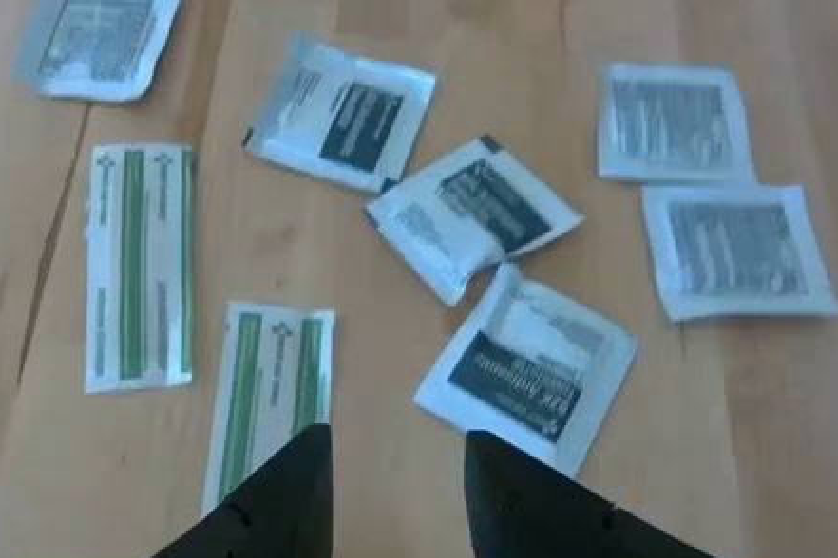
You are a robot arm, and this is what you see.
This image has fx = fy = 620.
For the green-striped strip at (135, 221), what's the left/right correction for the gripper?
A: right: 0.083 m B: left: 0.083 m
B
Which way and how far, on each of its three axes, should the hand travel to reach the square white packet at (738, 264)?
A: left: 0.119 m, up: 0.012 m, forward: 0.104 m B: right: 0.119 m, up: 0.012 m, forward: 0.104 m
B
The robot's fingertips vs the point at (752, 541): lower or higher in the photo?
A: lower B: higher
B
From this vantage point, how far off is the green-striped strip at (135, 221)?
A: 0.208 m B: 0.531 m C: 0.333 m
A
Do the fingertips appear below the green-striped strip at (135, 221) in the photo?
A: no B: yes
B
